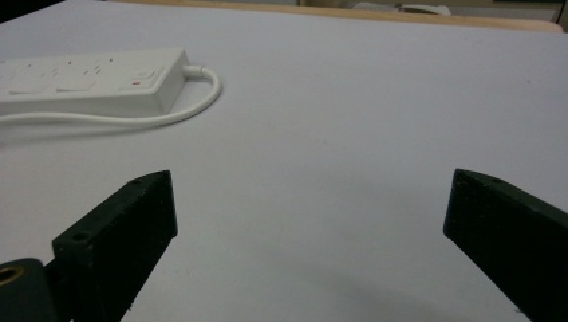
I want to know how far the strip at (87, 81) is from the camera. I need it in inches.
10.0 in
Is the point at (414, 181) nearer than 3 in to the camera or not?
no
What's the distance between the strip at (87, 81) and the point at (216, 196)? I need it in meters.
0.176 m
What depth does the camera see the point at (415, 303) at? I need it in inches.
5.0 in
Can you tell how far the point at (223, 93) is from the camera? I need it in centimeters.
26.7 cm
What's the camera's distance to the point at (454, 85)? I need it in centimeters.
24.3 cm
